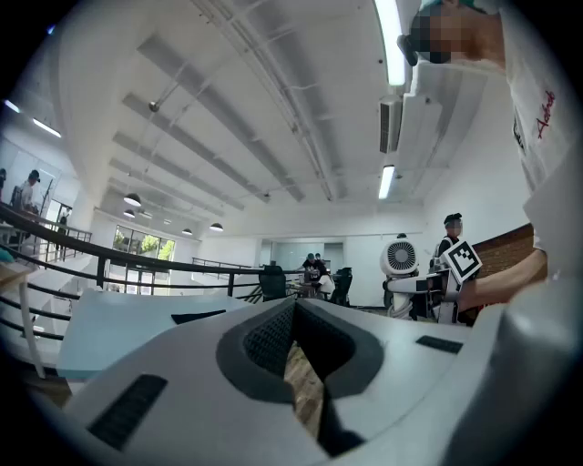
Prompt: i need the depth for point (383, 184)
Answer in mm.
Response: Its depth is about 2627mm.

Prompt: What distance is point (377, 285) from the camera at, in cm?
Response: Depth: 351.0cm.

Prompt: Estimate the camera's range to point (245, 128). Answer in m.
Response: I'd say 2.460m.

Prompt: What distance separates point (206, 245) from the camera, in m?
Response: It's 7.039m away.

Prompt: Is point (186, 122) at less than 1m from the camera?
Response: Nope.

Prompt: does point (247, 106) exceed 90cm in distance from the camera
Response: Yep.

